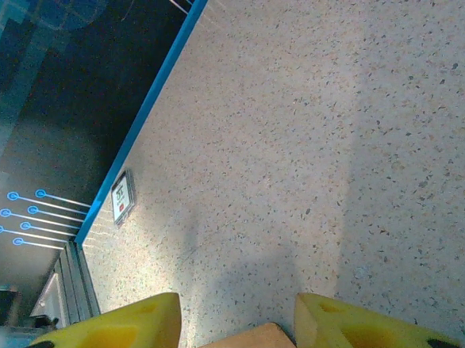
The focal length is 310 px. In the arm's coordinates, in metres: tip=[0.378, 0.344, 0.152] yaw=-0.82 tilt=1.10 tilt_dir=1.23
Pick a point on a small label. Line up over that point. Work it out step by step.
Small label: pixel (121, 198)
Going straight down, the gripper lands at: (396, 325)
Error right in the image ≈ -0.369 m
Error up in the image ≈ 0.202 m
Image right, in the arm's axes = (cos(yaw), sin(yaw)) = (cos(-0.82), sin(-0.82)) = (0.682, -0.731)
Image up, in the arm's axes = (-sin(yaw), cos(yaw)) = (0.731, 0.682)
Move = error right × image right + error up × image up = -0.369 × (0.682, -0.731) + 0.202 × (0.731, 0.682) = (-0.104, 0.408) m
Target = tip + move = (0.378, 0.344) + (-0.104, 0.408) = (0.274, 0.752) m
Length of the move = √((-0.104)² + 0.408²) = 0.421 m
Lined up to begin with (within 0.02 m)? 0.421 ≥ 0.02, so no
